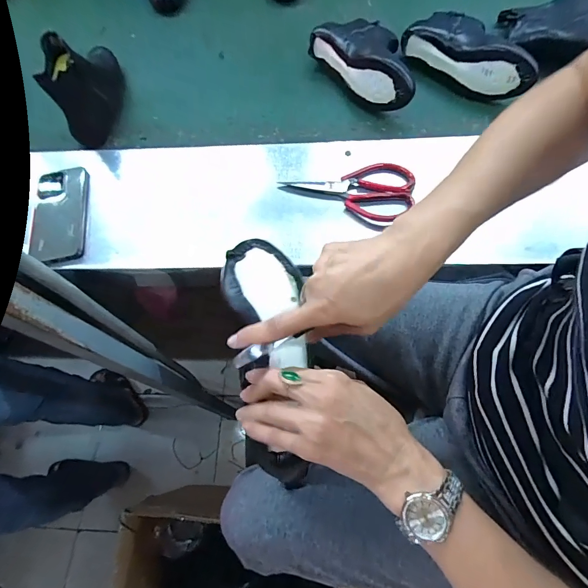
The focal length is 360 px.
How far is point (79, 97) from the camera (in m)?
0.603
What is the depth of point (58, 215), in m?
0.552
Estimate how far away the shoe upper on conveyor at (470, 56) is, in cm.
63.9
